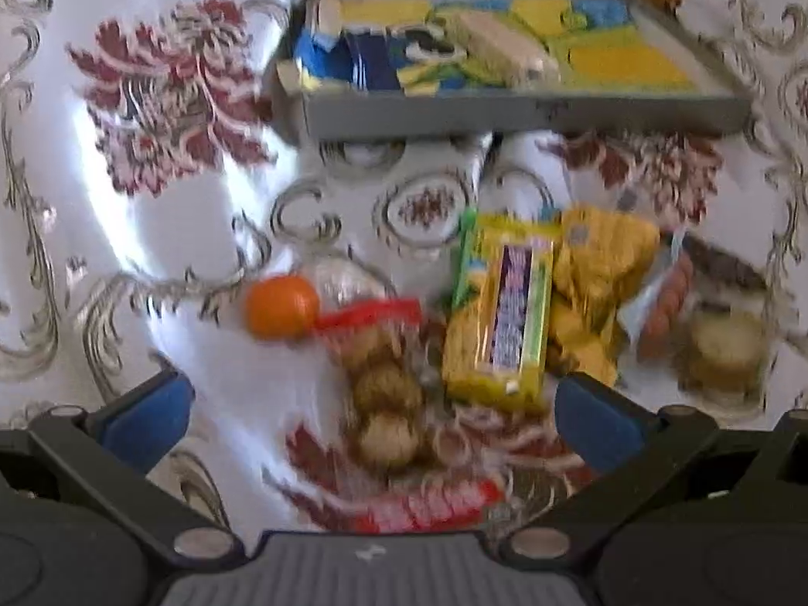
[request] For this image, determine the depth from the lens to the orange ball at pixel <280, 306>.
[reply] 28.0 centimeters
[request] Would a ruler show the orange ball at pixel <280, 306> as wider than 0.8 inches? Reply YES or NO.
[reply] YES
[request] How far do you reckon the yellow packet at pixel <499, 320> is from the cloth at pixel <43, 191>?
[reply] 24.9 centimeters
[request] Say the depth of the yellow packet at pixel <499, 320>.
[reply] 28.4 centimeters
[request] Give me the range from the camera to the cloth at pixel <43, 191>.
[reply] 27.0 centimeters
